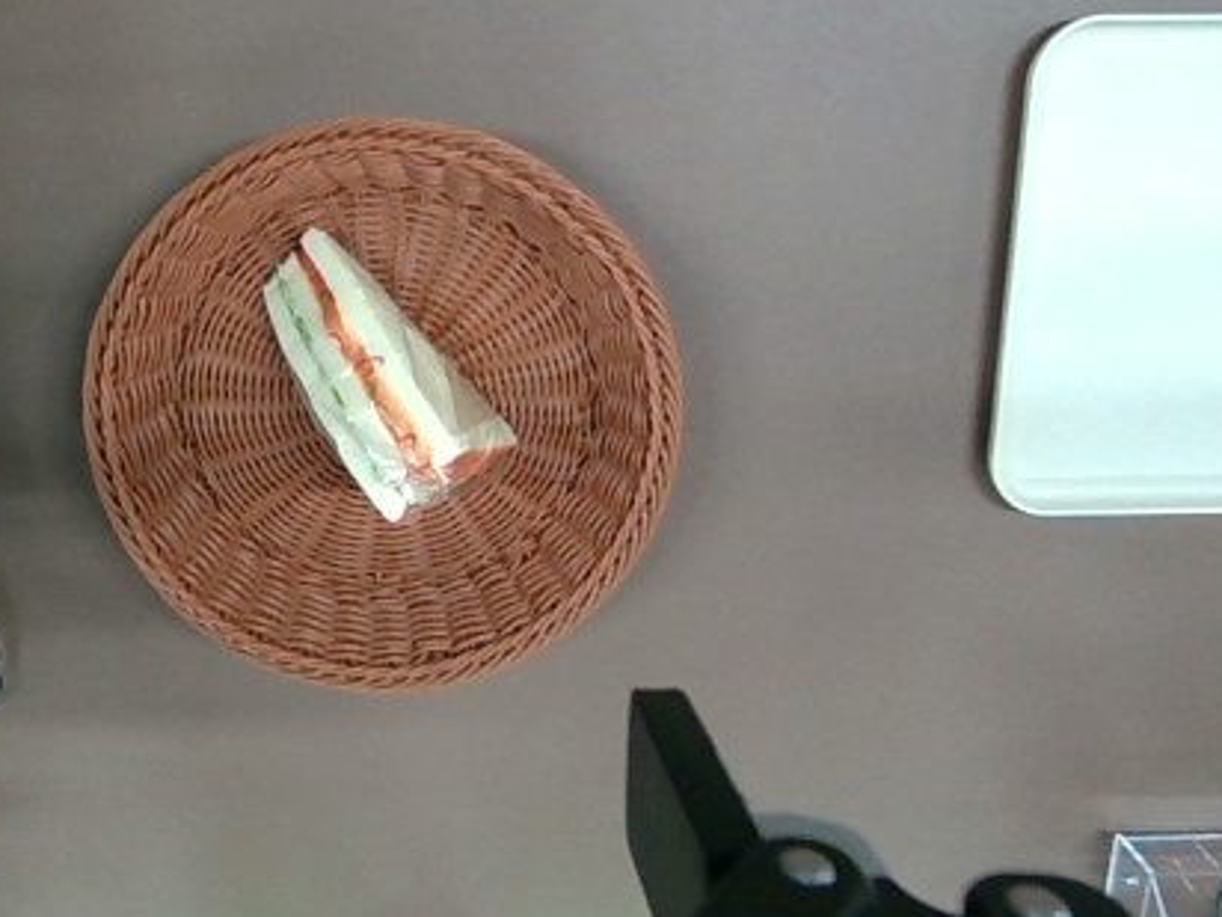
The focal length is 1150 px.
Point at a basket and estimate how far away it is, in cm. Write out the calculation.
Location: (200, 577)
Opposite edges: (84, 405), (680, 405)
Size in pixels = 680 - 84 = 596 px
Physical size ~ 29.2 cm
Distance = focal length * physical size / size in pixels = 1150 * 29.2 / 596 = 56.3 cm
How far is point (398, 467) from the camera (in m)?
0.496
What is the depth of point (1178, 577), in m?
0.647
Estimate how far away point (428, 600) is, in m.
0.620
